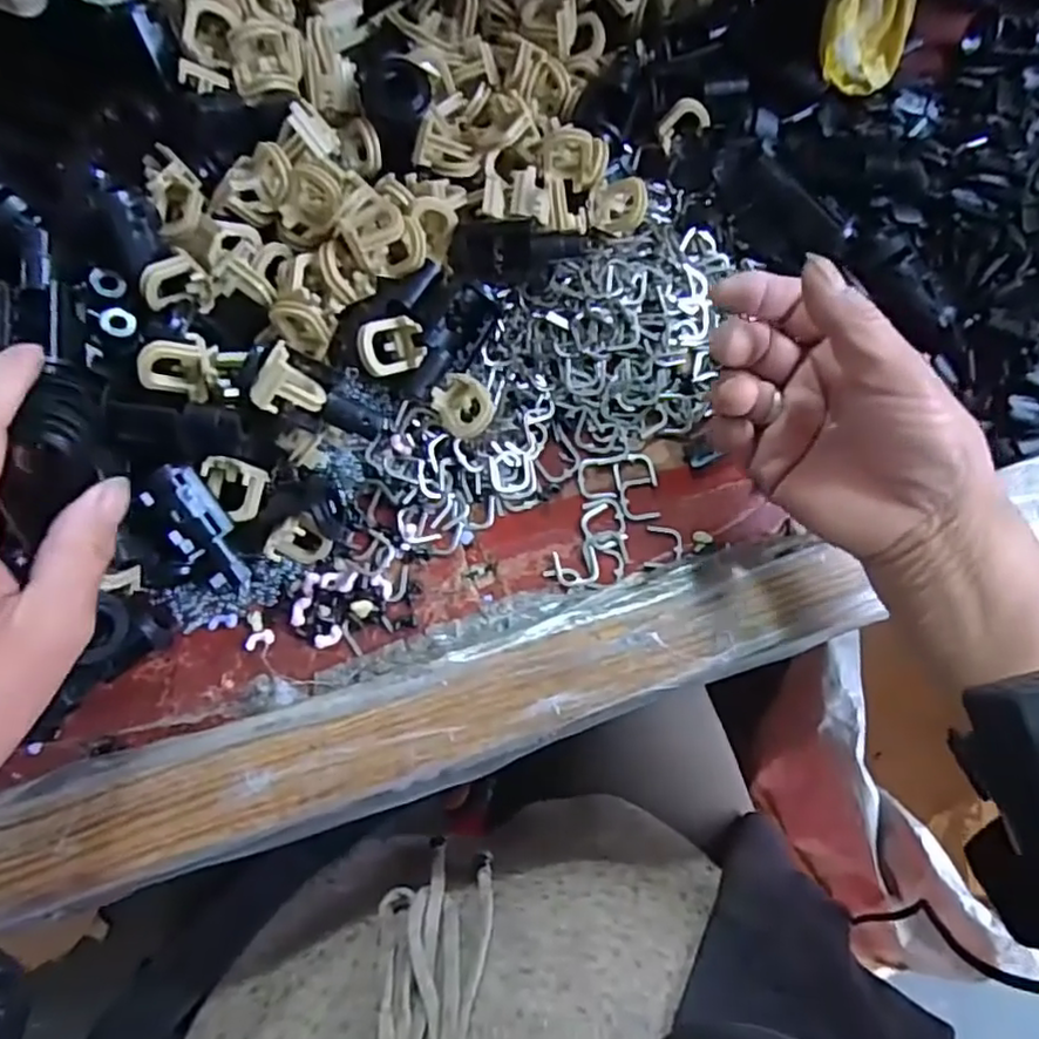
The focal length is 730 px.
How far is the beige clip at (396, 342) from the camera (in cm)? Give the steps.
Opposite edges: (358, 359), (425, 346)
Physical span ~ 2.7 cm
Apparent span = sqrt((425 - 358)**2 + (359 - 346)**2) = 68 px
Depth = focal length * physical span / apparent span = 730 * 2.7 / 68 = 29.0 cm
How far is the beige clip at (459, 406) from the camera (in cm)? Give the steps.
Opposite edges: (435, 386), (483, 432)
Physical span ~ 2.8 cm
Apparent span = sqrt((483 - 435)**2 + (432 - 386)**2) = 66 px
Depth = focal length * physical span / apparent span = 730 * 2.8 / 66 = 31.0 cm
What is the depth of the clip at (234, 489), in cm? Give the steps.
Opposite edges: (199, 472), (262, 496)
Physical span ~ 2.6 cm
Apparent span = sqrt((262 - 199)**2 + (496 - 472)**2) = 67 px
Depth = focal length * physical span / apparent span = 730 * 2.6 / 67 = 28.3 cm
